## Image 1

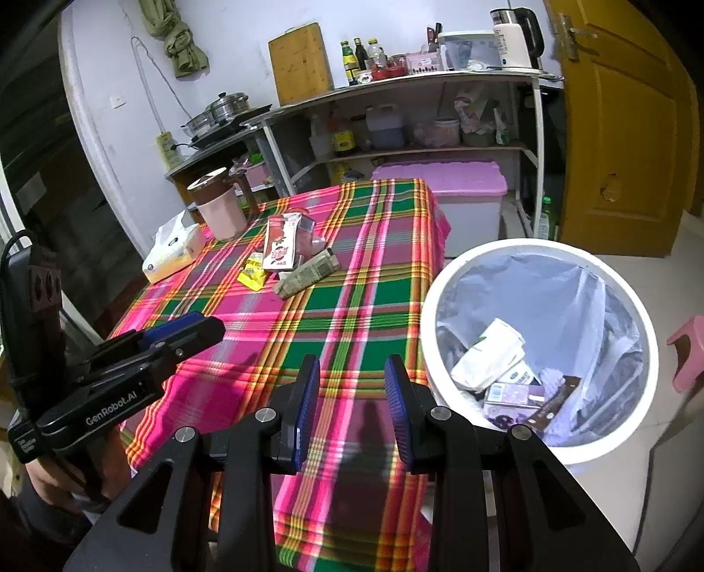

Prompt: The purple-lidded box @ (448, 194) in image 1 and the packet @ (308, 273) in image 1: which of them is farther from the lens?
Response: the purple-lidded box

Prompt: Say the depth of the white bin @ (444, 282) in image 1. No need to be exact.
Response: 10 inches

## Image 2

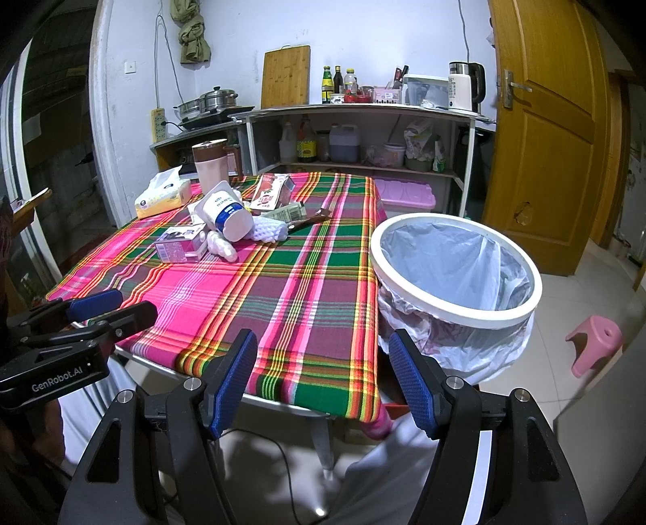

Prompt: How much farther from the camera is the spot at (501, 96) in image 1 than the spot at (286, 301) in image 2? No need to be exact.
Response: 22 inches

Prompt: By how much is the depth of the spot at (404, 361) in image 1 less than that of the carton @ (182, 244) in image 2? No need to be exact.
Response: 3 inches

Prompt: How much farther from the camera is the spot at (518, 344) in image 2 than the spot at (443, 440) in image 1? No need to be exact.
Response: 6 inches

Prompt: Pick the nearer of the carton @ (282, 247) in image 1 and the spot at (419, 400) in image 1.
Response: the spot at (419, 400) in image 1

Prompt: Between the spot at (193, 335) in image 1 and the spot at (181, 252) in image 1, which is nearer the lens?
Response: the spot at (193, 335) in image 1

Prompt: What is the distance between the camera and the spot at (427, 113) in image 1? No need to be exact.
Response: 41 inches

